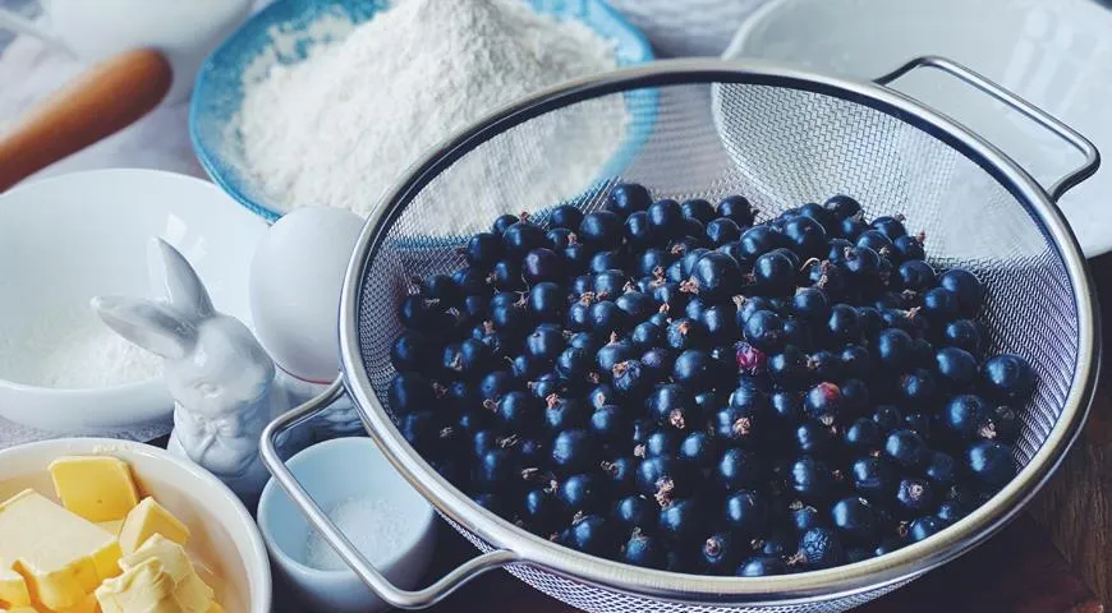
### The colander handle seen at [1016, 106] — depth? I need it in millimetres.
496 millimetres.

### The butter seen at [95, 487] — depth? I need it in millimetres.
456 millimetres.

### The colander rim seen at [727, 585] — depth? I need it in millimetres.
389 millimetres.

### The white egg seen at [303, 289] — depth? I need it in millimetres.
487 millimetres.

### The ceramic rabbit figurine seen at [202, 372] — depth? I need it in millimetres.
454 millimetres.

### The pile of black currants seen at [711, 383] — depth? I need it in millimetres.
435 millimetres.

